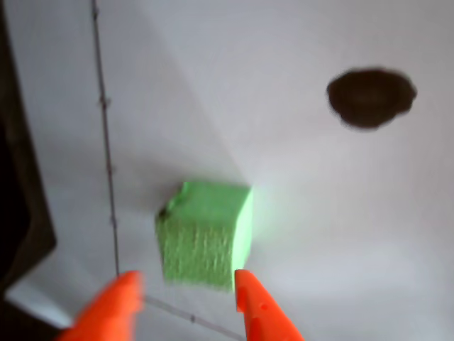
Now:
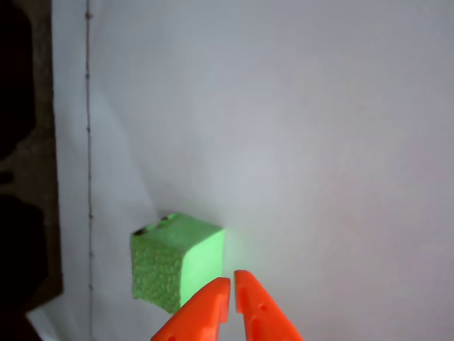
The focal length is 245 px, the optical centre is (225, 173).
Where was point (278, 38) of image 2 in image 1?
out of view
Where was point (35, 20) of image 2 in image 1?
out of view
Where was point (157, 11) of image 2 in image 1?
out of view
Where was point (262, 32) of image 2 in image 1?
out of view
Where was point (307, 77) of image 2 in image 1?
out of view
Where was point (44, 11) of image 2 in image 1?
out of view
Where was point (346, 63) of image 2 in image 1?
out of view
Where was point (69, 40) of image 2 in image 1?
out of view
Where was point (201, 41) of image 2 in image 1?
out of view
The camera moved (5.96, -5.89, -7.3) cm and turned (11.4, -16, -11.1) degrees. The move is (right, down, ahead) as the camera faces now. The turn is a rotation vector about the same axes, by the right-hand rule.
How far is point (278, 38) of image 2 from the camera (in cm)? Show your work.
In image 1: out of view, so can't triangulate
Depth ≈ 8.8 cm
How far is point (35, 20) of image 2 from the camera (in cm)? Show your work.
In image 1: out of view, so can't triangulate
Depth ≈ 15.1 cm
